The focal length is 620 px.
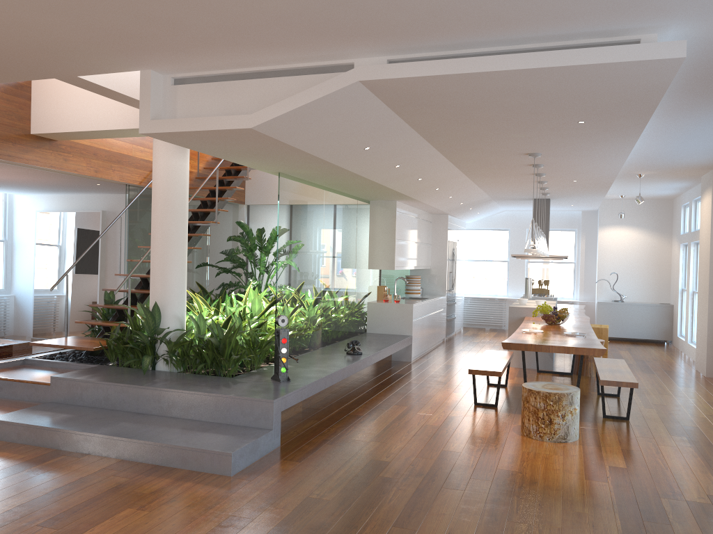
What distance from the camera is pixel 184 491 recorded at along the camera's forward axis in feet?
12.2

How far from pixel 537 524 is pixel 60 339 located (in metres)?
4.96

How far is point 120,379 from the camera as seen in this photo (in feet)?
16.9

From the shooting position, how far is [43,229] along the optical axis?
10013mm

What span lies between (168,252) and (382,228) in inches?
150

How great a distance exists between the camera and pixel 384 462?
4337 mm

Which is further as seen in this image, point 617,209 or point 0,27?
point 617,209

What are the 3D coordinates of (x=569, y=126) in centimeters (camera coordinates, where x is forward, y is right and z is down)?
(490, 169, -112)

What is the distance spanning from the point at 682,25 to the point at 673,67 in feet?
0.72

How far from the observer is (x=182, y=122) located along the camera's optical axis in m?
4.20

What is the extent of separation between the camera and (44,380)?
531 cm

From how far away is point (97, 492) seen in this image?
367 cm

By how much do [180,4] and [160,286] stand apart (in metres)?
3.02

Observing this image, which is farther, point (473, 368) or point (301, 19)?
point (473, 368)

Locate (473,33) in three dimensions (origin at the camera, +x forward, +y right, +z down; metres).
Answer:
(3.45, 0.65, -1.31)

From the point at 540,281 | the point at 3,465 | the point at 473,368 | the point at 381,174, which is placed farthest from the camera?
the point at 540,281

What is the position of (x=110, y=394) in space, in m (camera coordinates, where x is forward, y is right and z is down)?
(5.02, -2.00, 1.04)

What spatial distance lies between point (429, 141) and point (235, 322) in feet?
7.90

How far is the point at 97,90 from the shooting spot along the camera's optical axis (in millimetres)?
4876

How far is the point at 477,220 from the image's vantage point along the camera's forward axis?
1318 centimetres

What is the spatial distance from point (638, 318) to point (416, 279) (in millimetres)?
4451

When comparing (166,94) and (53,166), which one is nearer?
(166,94)

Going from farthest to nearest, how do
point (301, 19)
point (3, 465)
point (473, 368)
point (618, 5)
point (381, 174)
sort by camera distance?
point (381, 174) > point (473, 368) > point (3, 465) > point (301, 19) > point (618, 5)
